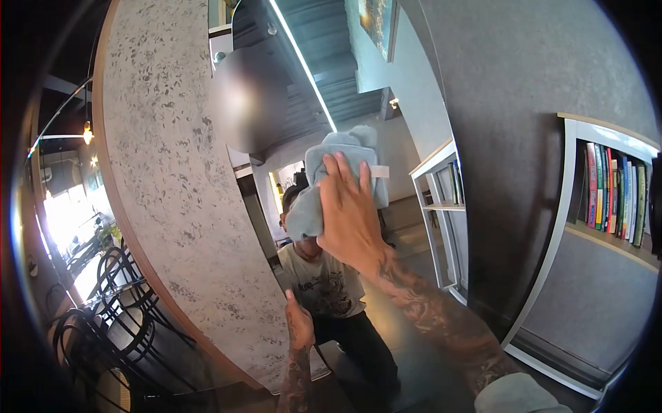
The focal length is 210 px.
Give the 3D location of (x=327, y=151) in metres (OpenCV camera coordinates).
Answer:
(-0.026, -0.091, 0.346)

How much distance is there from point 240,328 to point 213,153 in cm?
51.4

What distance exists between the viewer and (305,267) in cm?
78.3

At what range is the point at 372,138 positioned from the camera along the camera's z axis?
33.9 cm

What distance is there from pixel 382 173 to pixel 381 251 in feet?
0.407

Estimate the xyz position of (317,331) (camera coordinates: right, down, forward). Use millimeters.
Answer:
(-129, 644, 943)

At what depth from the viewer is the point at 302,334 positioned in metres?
0.355

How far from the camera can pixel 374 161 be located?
13.08 inches

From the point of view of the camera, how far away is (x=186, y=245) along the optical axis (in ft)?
1.312

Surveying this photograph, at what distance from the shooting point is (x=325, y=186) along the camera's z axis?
30.0cm

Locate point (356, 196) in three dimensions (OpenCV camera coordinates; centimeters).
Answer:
(2.1, -1.5, 31.6)

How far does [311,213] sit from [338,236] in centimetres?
4.9

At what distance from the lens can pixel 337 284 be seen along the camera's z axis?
803 millimetres

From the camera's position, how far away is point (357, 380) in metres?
0.728

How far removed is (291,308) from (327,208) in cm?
22.6

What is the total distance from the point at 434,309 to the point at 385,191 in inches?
8.11

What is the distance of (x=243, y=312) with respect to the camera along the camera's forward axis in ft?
1.685
